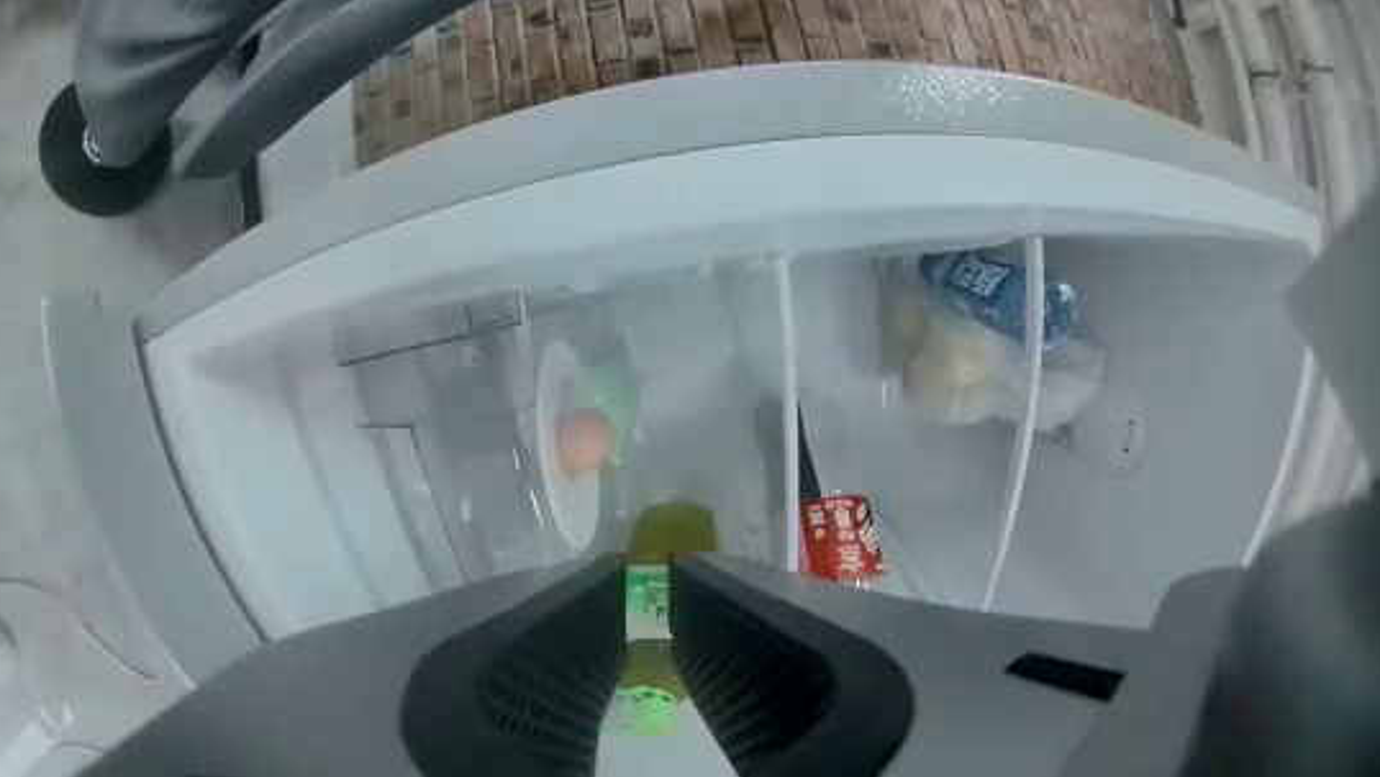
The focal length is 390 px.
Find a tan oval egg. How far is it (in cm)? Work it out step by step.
Pixel: (586, 437)
Opposite edges: (584, 409), (584, 473)
Size in pixels = 473 − 409 = 64 px
Real size ≈ 4.5 cm
Depth = focal length × real size / size in pixels = 390 × 4.5 / 64 = 27.4 cm
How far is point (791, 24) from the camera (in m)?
0.507
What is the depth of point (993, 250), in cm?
28.3
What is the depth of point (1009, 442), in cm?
45.4
